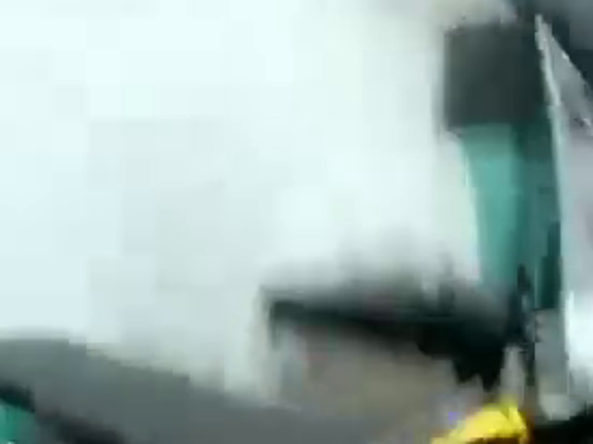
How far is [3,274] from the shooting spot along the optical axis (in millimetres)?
547

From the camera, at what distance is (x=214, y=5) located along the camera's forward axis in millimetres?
831

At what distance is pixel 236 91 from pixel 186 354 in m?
0.565

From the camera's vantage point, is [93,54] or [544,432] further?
[93,54]

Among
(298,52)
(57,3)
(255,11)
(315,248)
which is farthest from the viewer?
(315,248)

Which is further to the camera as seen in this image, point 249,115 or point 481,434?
point 249,115

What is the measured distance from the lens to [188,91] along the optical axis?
2.687ft

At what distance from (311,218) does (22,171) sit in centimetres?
82.1

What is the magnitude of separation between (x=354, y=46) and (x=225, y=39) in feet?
1.843

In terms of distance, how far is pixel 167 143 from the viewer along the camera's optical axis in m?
0.798

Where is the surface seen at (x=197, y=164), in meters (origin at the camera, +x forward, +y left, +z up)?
(0.875, 0.190, 0.115)

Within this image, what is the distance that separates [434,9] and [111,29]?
5.284 feet

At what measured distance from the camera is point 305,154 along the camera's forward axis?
1.183m

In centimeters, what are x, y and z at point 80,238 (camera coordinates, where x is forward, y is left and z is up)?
(66.6, 33.7, -1.4)

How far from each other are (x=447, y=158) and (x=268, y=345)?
142.6cm

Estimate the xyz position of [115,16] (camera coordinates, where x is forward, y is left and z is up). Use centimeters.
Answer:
(64.8, 27.8, 34.8)

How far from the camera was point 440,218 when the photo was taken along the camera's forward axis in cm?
214.5

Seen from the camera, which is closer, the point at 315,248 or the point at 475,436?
the point at 475,436

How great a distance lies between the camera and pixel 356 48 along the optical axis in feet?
4.344

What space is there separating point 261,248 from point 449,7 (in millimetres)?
1625

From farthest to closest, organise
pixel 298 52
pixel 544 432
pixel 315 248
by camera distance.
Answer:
1. pixel 315 248
2. pixel 298 52
3. pixel 544 432

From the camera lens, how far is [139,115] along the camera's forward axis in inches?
28.85

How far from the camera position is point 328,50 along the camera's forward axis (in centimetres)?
120.3
